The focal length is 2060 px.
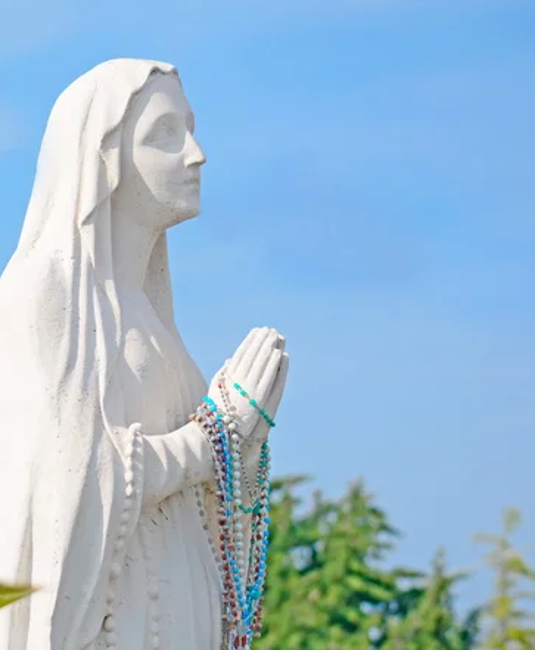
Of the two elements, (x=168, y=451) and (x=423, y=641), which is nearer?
(x=168, y=451)

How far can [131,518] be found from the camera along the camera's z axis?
20.3ft

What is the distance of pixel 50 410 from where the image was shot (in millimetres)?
6142

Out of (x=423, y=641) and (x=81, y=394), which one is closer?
(x=81, y=394)

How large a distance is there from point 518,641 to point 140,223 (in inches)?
411

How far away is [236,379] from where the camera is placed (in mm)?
6687

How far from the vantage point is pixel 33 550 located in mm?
6063

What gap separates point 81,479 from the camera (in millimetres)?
6074

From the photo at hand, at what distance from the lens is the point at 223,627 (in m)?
6.53

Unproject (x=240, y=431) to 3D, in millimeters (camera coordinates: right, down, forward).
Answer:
(-86, 342, 6632)

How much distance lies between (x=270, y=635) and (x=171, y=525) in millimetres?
10024

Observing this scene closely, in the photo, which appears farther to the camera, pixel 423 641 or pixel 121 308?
pixel 423 641

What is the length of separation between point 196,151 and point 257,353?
0.69 m

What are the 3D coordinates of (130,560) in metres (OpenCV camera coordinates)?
(-0.42, 0.72, 6.25)

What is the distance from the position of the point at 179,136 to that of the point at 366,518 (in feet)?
34.0

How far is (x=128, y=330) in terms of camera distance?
6.47 metres

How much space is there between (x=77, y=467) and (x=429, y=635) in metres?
10.5

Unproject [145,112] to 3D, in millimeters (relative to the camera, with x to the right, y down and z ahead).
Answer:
(-393, -683, 6612)

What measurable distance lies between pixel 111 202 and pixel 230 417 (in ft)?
2.59

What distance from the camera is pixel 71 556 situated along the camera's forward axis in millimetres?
6030

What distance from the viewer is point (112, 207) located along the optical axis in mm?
6610
